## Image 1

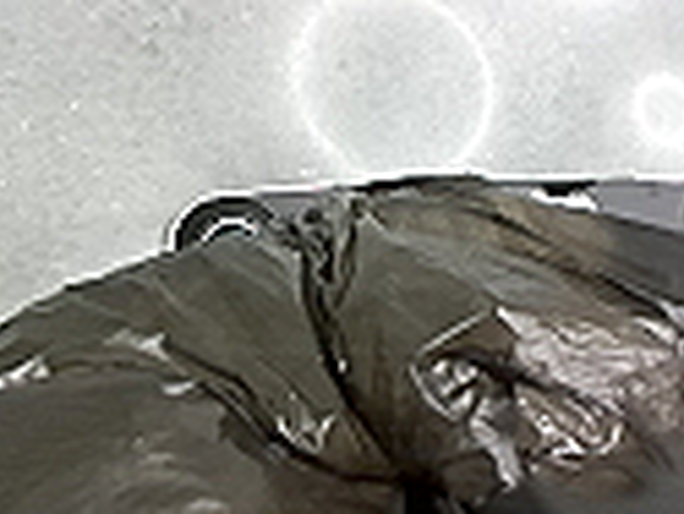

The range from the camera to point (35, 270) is 680 mm.
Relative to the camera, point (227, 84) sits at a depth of 747 mm.
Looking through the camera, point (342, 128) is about 783 mm away.
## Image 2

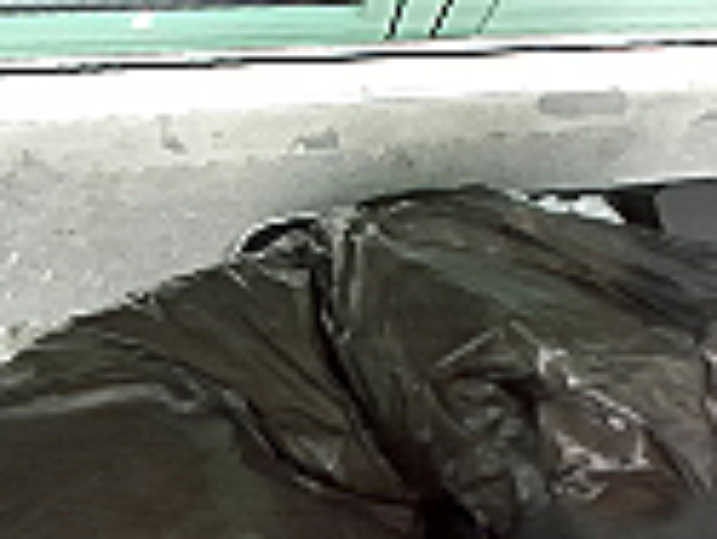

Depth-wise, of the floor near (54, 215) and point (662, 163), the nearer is the floor near (54, 215).
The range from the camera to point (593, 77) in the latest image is 822 mm.
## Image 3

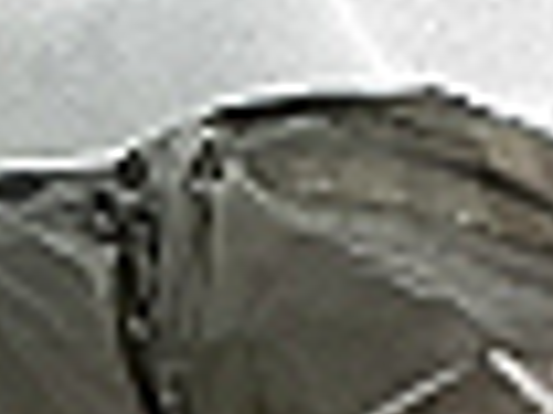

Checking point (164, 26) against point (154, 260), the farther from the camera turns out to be point (164, 26).
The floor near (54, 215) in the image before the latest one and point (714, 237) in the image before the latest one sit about 778 mm from each other.
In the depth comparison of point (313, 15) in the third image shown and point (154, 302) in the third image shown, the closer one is point (154, 302) in the third image shown.
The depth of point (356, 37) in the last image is 838 mm.
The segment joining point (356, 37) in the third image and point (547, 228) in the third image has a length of 706 mm.
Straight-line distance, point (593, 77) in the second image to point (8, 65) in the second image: 843 mm.
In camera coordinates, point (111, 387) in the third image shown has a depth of 133 mm.
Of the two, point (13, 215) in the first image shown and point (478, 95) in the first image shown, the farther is point (478, 95) in the first image shown.
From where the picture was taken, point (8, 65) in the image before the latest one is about 697 mm away.
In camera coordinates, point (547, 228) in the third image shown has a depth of 149 mm.
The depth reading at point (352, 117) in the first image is 787 mm.
